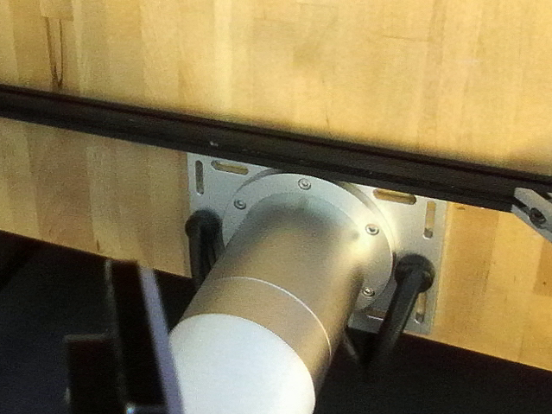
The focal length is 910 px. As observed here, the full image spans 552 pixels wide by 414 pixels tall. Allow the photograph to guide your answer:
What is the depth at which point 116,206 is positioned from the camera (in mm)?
820

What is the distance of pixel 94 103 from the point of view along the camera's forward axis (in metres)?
0.755

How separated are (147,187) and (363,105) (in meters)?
0.212

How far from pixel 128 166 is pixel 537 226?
32.8 cm

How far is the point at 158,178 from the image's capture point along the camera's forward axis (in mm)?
780

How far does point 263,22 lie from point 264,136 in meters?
0.087

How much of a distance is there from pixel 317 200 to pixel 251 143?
119 mm

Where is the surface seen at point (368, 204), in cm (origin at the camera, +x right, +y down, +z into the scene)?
(5.8, -0.2, 62.4)

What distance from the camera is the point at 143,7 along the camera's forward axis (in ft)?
2.263

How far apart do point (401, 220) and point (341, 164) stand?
0.117 meters

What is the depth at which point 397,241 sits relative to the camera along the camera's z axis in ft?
2.423

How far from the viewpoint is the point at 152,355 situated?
110mm

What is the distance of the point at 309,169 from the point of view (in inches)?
24.37

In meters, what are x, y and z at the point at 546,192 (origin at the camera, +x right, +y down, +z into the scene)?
(0.174, -0.011, 0.660)

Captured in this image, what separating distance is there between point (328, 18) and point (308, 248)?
176mm

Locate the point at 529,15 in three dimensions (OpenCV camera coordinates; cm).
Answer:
(14.9, -11.8, 59.3)

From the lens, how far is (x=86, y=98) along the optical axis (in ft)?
2.508

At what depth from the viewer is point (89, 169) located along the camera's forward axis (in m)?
0.805
